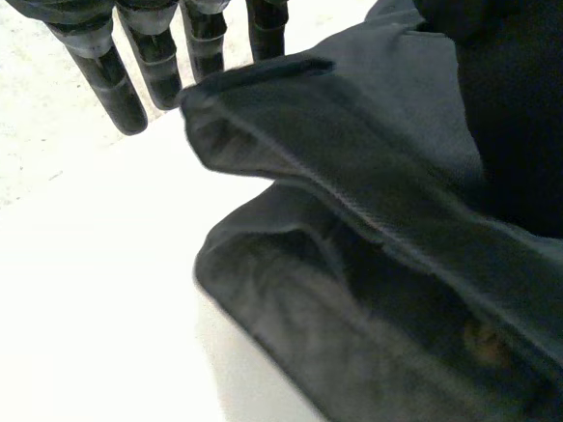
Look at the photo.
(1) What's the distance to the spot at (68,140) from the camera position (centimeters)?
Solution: ~51.8 centimeters
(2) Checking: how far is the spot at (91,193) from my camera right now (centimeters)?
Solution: ~46.0 centimeters
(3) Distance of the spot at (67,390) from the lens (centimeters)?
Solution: ~27.4 centimeters
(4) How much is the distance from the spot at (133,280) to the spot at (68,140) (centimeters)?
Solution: ~28.6 centimeters
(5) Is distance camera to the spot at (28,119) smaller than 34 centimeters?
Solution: No
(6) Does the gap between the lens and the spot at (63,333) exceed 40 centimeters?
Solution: No
